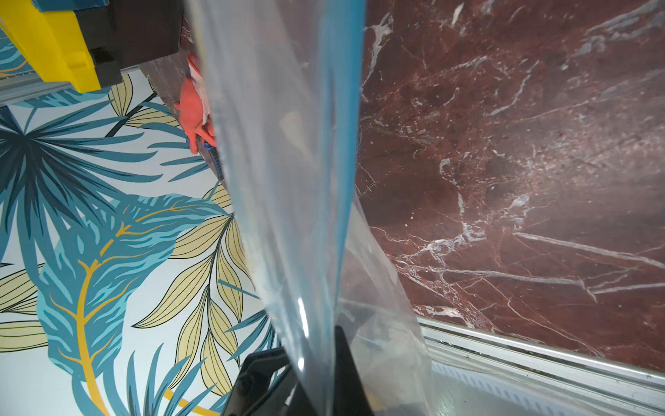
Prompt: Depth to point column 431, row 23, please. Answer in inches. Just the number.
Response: 6.5

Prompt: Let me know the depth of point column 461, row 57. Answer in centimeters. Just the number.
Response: 16.5

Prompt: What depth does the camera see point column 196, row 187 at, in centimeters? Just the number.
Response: 68.1

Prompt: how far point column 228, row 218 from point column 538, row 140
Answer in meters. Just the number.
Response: 0.720

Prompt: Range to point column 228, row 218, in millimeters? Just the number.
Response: 719

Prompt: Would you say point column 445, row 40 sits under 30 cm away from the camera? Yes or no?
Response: yes

